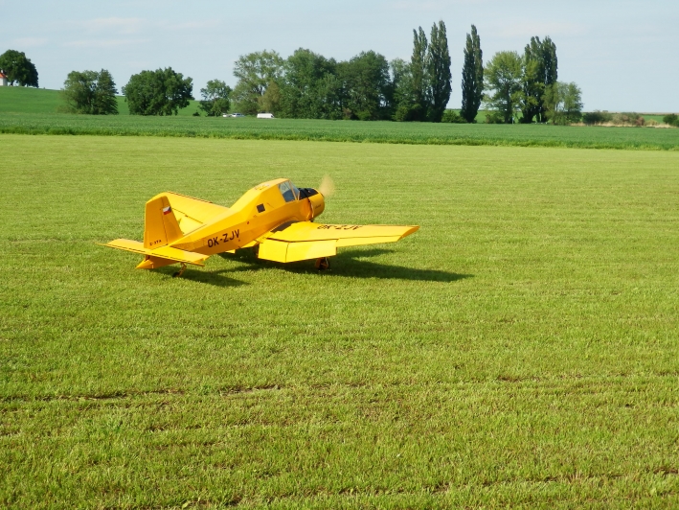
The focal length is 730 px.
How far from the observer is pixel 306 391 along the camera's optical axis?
6447 millimetres

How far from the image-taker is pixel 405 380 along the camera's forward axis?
6.77 meters

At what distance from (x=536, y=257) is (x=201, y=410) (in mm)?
7997

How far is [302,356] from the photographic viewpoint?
7.38 meters

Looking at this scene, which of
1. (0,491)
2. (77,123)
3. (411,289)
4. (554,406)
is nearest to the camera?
(0,491)

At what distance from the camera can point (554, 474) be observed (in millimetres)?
5048

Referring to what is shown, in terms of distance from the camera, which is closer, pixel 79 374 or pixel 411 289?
pixel 79 374

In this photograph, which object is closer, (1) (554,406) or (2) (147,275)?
(1) (554,406)

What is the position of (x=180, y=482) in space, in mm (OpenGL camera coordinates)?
(-1046, -1496, -4824)

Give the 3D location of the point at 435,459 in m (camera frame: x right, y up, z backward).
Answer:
(0.68, -1.45, -5.20)

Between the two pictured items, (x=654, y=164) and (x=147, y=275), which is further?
(x=654, y=164)

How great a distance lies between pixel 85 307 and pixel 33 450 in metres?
3.86

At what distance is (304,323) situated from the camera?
8.54 meters

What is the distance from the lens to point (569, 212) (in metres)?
17.8

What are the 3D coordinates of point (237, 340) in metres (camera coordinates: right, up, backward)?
(-1.09, -0.91, -7.80)

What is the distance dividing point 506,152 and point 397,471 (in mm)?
38655

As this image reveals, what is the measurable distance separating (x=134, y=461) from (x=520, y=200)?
16.1 metres

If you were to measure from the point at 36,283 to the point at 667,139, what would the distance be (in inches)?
2262

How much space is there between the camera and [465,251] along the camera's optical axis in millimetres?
12892

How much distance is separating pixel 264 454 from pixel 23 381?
258 centimetres

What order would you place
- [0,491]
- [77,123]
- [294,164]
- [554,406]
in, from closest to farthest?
[0,491] < [554,406] < [294,164] < [77,123]

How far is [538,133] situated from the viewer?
6761 centimetres

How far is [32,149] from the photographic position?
3284 cm
